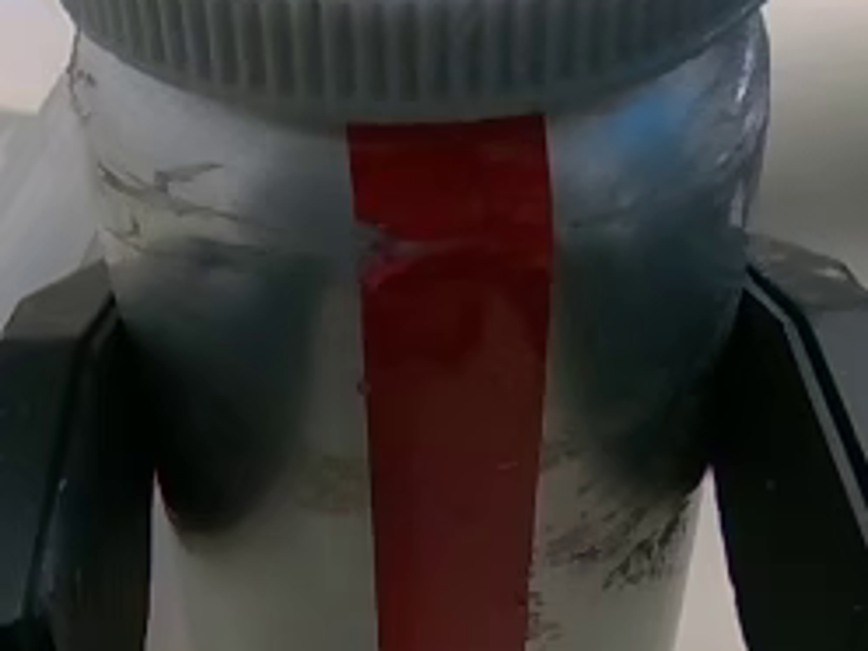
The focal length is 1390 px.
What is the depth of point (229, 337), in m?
0.10
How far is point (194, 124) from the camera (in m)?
0.09
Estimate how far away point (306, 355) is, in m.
0.09
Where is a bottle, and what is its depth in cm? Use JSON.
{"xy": [418, 141], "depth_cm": 8.2}
